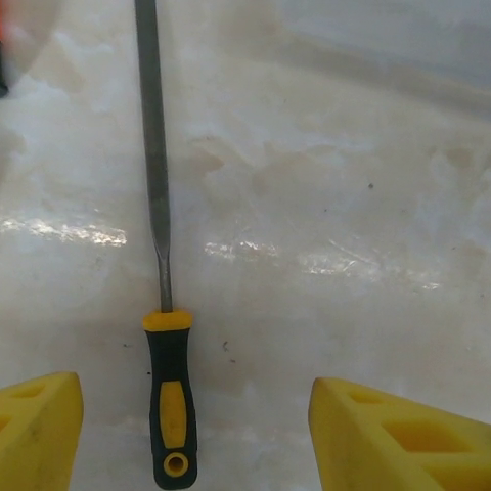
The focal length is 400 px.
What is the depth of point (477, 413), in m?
0.154
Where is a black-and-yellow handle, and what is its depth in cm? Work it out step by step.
Location: (174, 440)
Edges: (151, 401), (192, 399)
Size in pixels = sqrt((192 - 151)^2 + (401 - 399)^2) = 41 px
Physical size ≈ 1.4 cm
Distance = focal length * physical size / size in pixels = 400 * 1.4 / 41 = 13.7 cm
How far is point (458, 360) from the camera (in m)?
0.153
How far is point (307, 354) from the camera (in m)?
0.148
